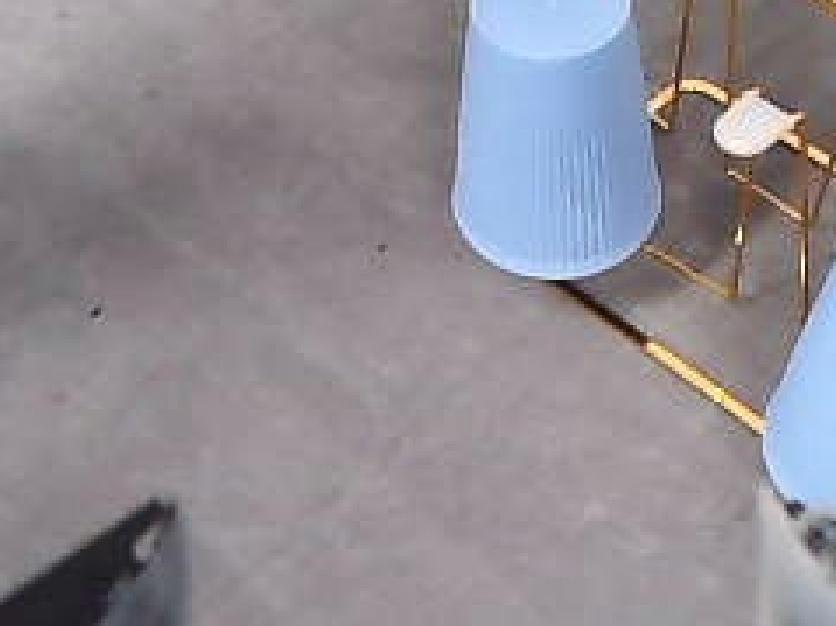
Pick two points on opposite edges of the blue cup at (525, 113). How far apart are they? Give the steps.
True size ≈ 6.6 cm
Opposite edges: (459, 113), (645, 113)
Apparent size = 645 - 459 = 186 px
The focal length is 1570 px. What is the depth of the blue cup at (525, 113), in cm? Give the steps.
Depth = focal length · true size / apparent size = 1570 · 6.6 / 186 = 55.7 cm
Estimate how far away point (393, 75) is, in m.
0.72
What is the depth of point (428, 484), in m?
0.60
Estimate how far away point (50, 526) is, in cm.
59.2
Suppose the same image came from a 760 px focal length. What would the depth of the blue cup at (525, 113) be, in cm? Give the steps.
Depth = focal length · true size / apparent size = 760 · 6.6 / 186 = 27.0 cm
